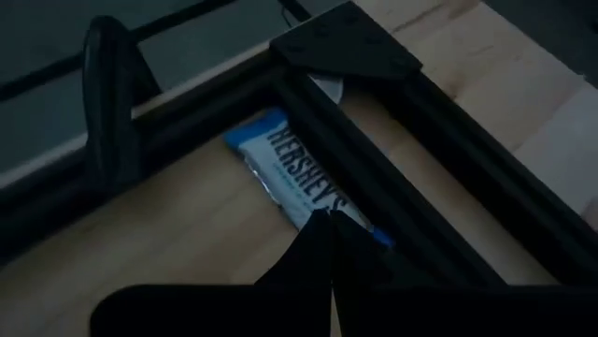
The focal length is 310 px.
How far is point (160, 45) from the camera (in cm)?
124.4
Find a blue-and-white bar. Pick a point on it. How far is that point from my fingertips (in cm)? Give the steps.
Where the fingertips would meet: pixel (331, 222), depth ≈ 10.9 cm
Blue-and-white bar: pixel (304, 183), depth ≈ 14.5 cm
Ahead = object depth - fingertip depth = 14.5 - 10.9 = 3.6 cm
Right of the fingertips ≈ -1.0 cm
Down from the fingertips ≈ -1.3 cm
Distance = √(ahead² + right² + down²) = √(3.6² + (-1.0)² + (-1.3)²) = 4.0 cm
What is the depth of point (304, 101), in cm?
15.3
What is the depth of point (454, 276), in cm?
12.5
